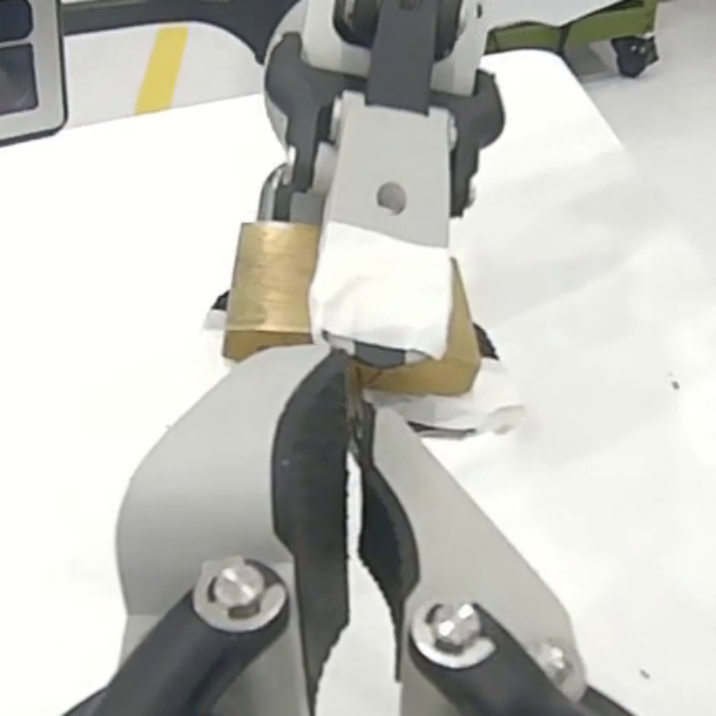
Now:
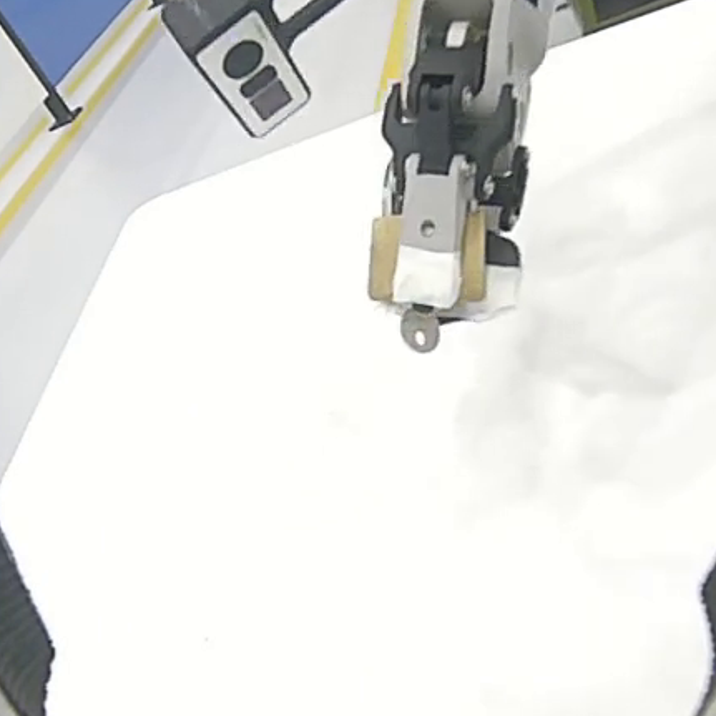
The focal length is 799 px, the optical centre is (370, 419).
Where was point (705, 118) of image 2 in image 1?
[526, 181]
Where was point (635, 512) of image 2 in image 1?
hidden
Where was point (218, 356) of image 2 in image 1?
out of view
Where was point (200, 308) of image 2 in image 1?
out of view
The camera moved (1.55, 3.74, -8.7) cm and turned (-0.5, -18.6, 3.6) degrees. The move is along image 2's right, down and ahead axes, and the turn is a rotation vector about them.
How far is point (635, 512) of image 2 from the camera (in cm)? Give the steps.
In image 1: hidden, so can't triangulate
Depth: about 34.6 cm
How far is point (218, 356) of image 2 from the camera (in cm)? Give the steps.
In image 1: out of view, so can't triangulate
Depth: about 56.1 cm
